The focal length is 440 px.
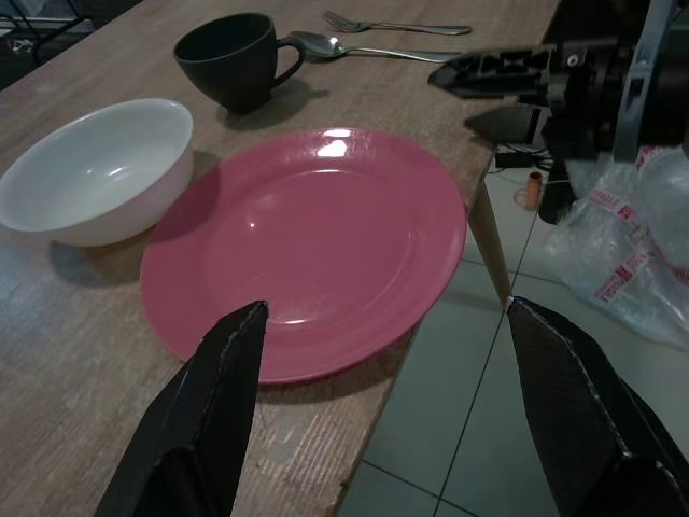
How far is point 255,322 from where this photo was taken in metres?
0.096

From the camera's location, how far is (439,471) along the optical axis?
2.685 feet

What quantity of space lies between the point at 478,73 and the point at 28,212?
36.9cm

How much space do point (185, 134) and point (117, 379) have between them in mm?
218

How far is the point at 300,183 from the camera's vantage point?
351 millimetres

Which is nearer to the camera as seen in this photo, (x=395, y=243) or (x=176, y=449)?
(x=176, y=449)

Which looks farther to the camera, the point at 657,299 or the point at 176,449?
the point at 657,299

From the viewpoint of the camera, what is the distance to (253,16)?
16.76 inches

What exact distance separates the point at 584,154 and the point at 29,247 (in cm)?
44.4

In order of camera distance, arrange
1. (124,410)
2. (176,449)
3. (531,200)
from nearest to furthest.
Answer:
(176,449)
(124,410)
(531,200)

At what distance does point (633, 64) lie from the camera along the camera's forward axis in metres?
0.239

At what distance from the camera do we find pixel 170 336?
0.267 meters

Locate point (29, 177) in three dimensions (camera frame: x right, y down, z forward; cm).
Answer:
(-26.9, -7.1, 35.9)

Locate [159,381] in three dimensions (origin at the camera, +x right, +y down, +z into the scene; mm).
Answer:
(-112, 70, 254)

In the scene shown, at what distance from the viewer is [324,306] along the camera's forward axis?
0.264m

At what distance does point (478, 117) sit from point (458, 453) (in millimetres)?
683

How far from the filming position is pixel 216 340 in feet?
0.282

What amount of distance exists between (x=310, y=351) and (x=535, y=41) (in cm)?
39.1

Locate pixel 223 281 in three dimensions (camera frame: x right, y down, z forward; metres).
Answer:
(-0.087, 0.014, 0.295)

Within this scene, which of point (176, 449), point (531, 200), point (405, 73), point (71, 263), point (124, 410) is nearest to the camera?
point (176, 449)

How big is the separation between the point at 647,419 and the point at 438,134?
1.047 feet

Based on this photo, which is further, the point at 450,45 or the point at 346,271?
the point at 450,45

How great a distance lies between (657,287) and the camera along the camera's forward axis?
85.7 centimetres
